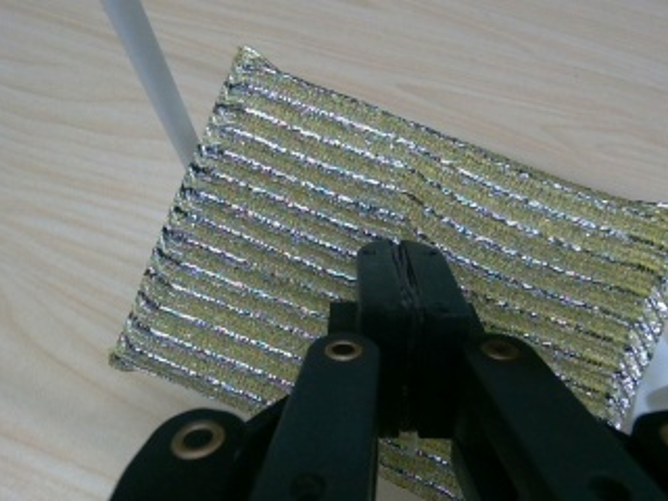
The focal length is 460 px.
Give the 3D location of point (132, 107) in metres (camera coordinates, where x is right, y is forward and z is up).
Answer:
(-0.099, 0.227, 0.070)

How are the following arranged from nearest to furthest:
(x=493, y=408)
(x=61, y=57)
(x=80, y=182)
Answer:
1. (x=493, y=408)
2. (x=80, y=182)
3. (x=61, y=57)

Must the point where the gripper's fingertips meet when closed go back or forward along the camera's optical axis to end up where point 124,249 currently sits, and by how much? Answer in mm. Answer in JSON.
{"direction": "forward", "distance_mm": 76}

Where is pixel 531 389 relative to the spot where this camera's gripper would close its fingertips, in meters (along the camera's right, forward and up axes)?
(0.013, -0.050, -0.013)

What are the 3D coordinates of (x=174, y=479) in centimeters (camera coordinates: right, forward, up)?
(-1.8, 5.3, -2.6)

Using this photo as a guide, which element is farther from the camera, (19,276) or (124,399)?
(19,276)

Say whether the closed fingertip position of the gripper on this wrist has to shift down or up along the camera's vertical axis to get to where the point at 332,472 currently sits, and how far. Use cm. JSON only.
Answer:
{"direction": "down", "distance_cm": 1.8}

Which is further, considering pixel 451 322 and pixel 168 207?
pixel 168 207

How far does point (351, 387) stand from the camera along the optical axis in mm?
64

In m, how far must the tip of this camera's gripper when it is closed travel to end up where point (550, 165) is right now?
0.130

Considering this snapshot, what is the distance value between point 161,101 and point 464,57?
177 mm

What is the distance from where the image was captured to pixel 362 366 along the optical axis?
6.9 centimetres

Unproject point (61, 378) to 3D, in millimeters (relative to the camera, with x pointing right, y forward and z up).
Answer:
(-95, 162, -45)

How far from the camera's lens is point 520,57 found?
236 millimetres

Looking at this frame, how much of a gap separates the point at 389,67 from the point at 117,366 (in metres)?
0.186

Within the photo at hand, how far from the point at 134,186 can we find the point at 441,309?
0.168m

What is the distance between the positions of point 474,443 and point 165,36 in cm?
26.2

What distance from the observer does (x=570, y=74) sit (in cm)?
22.9

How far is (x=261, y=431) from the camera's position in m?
0.065

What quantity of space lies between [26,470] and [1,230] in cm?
10.0

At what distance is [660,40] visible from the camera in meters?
0.239

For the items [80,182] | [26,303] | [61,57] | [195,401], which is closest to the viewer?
[195,401]

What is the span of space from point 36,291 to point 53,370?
35mm

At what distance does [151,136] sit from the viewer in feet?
0.713

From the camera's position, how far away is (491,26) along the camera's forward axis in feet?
0.816

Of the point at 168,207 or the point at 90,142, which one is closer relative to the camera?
the point at 168,207

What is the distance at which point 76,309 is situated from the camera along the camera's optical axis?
175 mm
